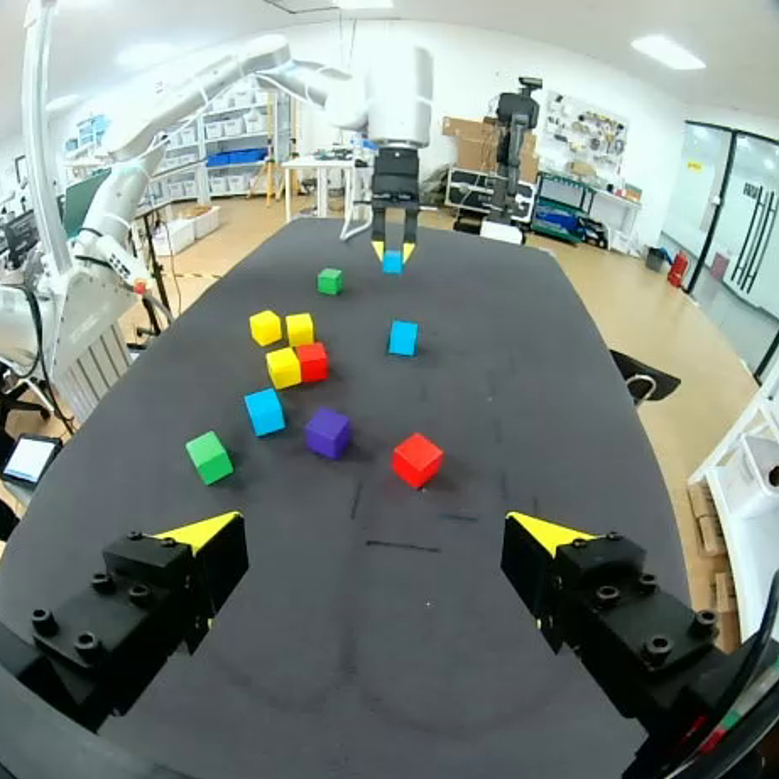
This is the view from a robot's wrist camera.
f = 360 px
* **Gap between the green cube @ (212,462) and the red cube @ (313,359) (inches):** 5
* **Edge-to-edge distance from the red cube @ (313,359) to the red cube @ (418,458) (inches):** 5
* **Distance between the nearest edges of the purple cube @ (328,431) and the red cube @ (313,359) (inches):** 3
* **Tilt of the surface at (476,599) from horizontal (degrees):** 0
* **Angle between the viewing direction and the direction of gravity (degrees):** 48
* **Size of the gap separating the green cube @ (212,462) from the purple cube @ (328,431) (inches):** 3
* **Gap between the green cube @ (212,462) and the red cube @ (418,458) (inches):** 5
